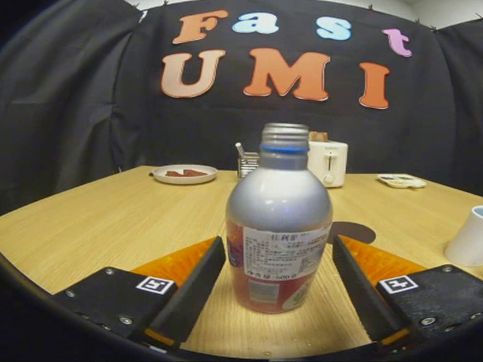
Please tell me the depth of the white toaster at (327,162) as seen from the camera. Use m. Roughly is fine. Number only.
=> 0.66
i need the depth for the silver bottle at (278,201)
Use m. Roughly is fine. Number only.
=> 0.12
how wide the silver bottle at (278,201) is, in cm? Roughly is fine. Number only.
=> 7
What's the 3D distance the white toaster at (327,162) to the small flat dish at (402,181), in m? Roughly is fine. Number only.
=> 0.33
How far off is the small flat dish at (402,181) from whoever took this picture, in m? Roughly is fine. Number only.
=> 0.72
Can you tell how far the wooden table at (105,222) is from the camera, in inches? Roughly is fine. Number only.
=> 11
